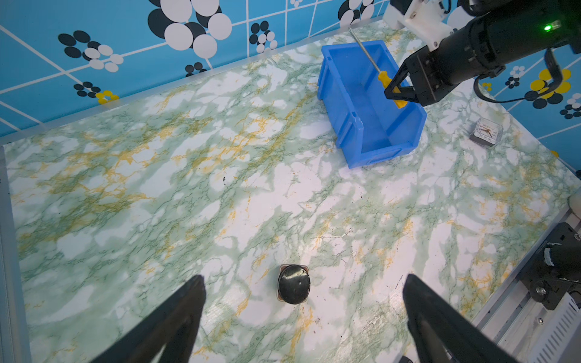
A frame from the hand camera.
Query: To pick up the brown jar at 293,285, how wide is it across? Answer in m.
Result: 0.043 m
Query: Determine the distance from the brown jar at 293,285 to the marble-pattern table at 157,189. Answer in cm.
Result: 31.2 cm
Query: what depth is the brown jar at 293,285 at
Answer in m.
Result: 0.264 m
